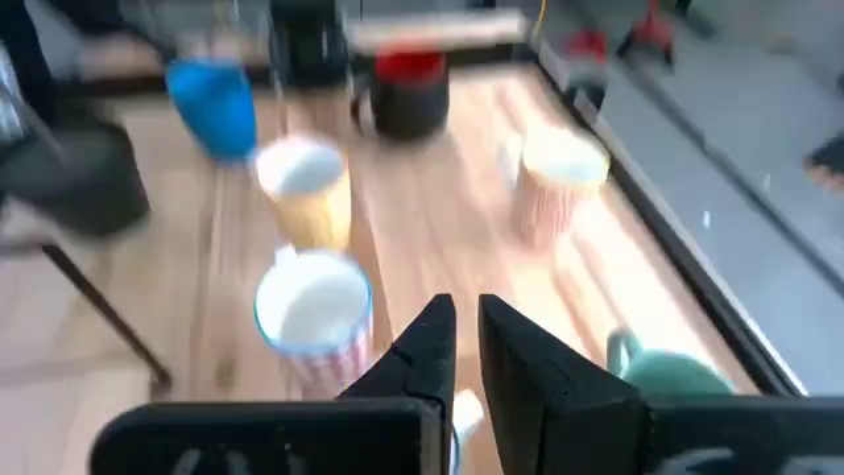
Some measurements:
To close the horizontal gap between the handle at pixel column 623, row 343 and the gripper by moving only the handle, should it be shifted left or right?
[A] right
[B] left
B
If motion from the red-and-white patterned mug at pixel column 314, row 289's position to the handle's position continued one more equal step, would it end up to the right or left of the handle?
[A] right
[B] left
A
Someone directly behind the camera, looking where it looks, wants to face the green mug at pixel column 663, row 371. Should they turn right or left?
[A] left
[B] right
B
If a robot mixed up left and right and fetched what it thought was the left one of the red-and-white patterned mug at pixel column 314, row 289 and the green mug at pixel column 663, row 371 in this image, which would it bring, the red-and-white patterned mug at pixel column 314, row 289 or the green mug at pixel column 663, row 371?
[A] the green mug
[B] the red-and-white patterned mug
A
